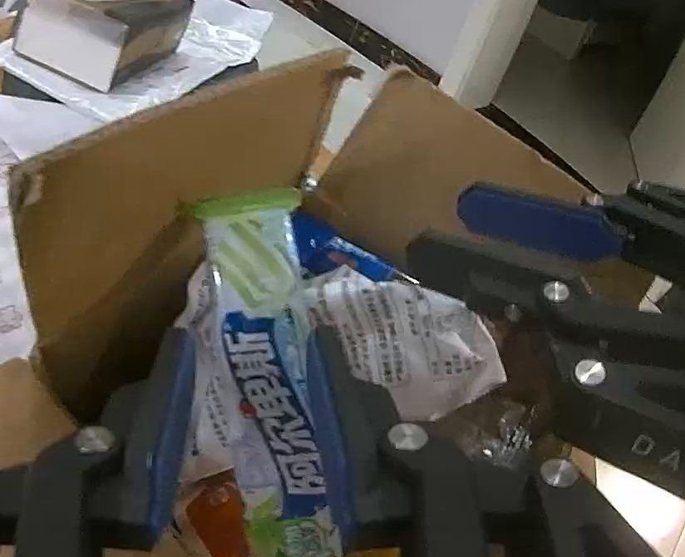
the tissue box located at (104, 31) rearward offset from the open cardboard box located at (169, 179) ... 17.1cm
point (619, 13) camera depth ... 220.8cm
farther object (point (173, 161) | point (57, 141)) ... Point (57, 141)
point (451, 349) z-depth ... 16.4cm
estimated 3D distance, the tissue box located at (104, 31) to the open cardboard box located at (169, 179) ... 25.7cm
